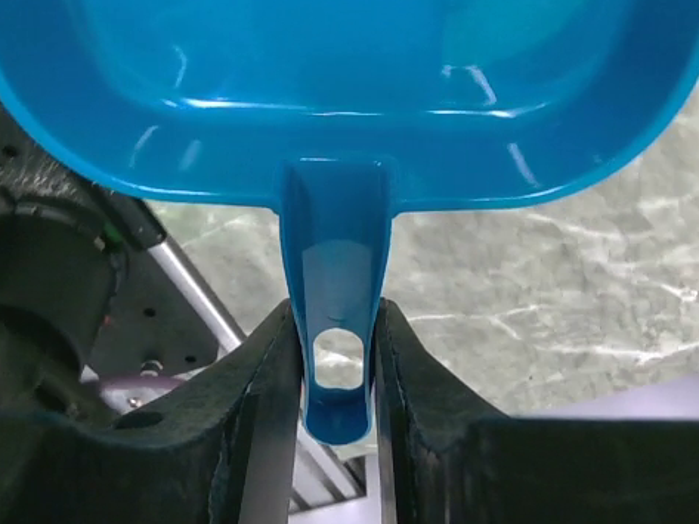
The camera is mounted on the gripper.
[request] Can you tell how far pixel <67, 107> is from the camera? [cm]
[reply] 10.5 centimetres
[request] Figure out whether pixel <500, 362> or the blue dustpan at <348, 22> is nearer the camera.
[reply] The blue dustpan at <348, 22>
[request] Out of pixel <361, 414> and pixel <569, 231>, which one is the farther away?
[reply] Pixel <569, 231>
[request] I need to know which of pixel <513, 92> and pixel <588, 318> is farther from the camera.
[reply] Pixel <588, 318>
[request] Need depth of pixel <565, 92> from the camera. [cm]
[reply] 11.4 centimetres
